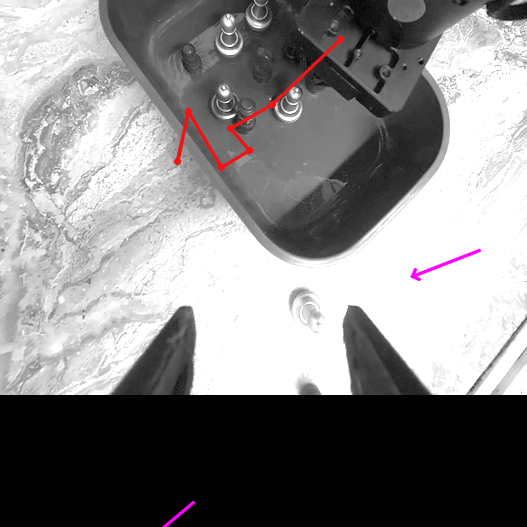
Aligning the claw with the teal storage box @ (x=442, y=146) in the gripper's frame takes 11.6 cm right and 0.4 cm up.
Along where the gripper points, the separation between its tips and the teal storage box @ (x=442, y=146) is 11.9 cm.
